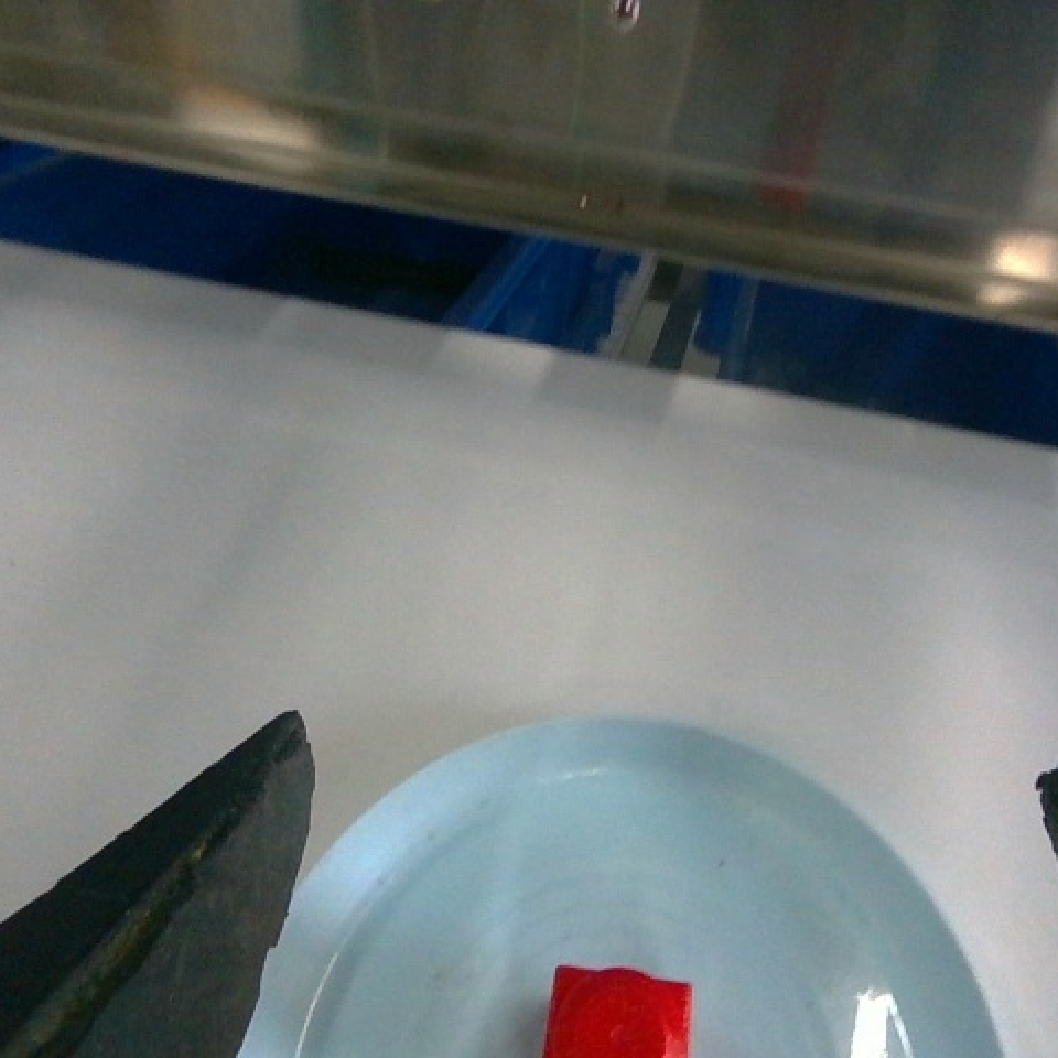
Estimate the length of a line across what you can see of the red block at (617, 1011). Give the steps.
Actual span ~ 2.9 cm
Edges: (549, 1011), (691, 1011)
Span in pixels = 691 - 549 = 142 px
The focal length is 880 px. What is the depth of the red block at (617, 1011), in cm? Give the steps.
Depth = focal length * actual span / span in pixels = 880 * 2.9 / 142 = 18.0 cm
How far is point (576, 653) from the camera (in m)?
0.29
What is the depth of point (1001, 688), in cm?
29.8
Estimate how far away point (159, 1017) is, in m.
0.07
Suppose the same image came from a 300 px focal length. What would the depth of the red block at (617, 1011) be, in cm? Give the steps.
Depth = focal length * actual span / span in pixels = 300 * 2.9 / 142 = 6.1 cm
